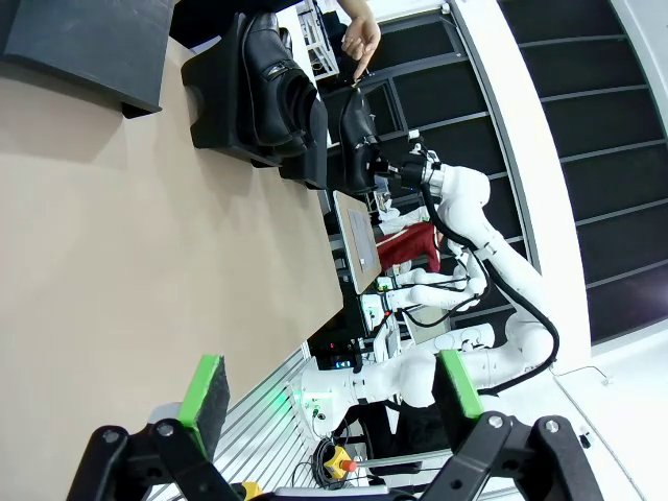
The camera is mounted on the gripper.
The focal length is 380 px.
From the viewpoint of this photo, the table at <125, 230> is 38 cm away.
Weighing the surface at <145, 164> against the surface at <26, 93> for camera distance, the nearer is the surface at <26, 93>.
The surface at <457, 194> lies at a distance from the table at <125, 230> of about 75 cm.
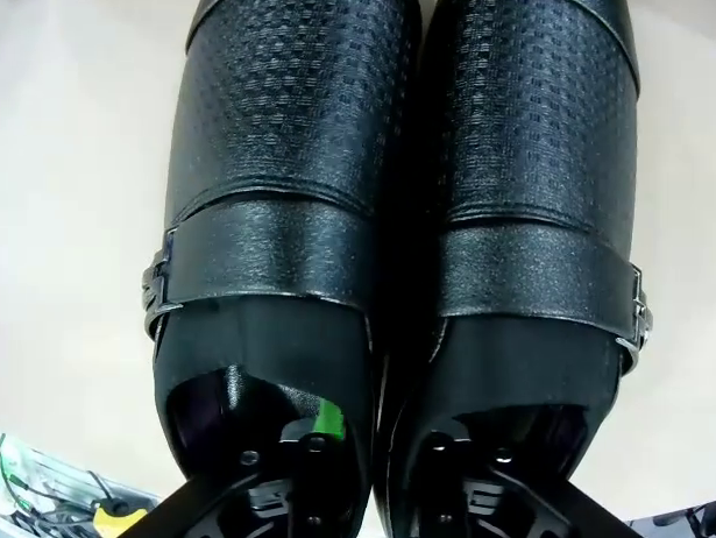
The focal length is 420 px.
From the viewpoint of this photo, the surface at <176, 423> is 10 cm away.
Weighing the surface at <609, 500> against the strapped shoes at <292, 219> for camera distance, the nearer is the strapped shoes at <292, 219>.
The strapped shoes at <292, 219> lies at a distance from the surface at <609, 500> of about 28 cm.
